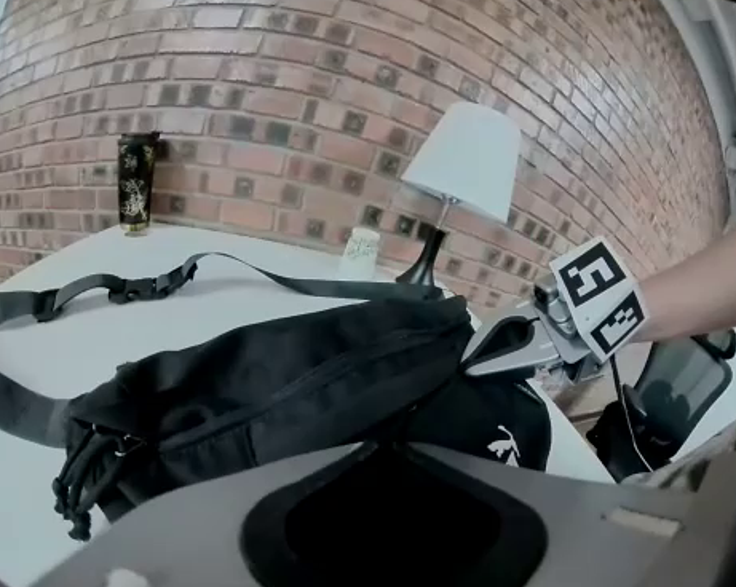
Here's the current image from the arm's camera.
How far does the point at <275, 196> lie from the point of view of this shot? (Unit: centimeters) 50.0 cm.
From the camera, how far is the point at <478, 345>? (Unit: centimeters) 24.9 cm.
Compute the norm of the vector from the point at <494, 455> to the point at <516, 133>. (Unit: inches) 19.3 in.
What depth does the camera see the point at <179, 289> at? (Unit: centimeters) 26.2 cm.
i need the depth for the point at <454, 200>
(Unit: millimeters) 417 mm.
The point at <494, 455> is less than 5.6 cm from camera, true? No.
